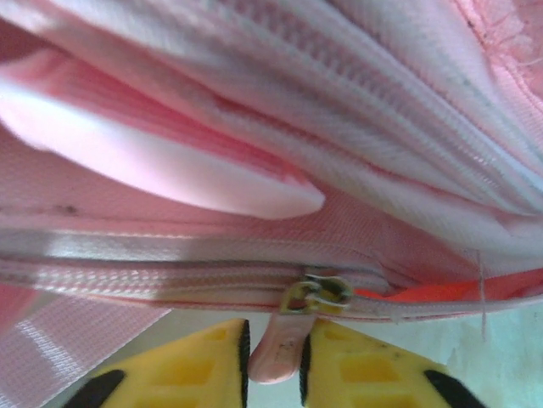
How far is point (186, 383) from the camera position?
0.06 m

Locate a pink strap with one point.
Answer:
[51,358]

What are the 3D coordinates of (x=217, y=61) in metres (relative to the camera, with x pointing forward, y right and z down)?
(0.064, -0.010, -0.028)

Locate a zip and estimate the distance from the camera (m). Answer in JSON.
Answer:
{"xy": [144, 277], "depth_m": 0.075}

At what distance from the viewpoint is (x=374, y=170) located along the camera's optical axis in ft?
0.29

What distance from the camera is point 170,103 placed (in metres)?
0.07

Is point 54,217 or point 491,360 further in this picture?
point 491,360

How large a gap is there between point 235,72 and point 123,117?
0.02m

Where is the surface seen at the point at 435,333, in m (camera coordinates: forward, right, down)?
(0.187, 0.093, 0.071)

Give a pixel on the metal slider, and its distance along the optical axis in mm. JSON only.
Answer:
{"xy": [317, 293], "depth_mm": 83}

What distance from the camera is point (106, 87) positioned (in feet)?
0.20

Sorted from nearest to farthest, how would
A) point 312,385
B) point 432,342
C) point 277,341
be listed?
point 312,385 < point 277,341 < point 432,342

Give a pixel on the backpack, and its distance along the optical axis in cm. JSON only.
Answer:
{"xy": [280, 93], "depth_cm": 7.1}

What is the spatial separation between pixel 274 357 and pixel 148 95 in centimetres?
6.7

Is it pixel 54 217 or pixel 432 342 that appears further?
pixel 432 342

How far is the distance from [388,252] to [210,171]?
0.206 ft

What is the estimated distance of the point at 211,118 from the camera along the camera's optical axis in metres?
0.07

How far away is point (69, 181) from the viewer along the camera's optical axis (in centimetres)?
6.9

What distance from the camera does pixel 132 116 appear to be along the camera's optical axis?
2.41 inches

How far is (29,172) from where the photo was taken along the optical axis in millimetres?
67
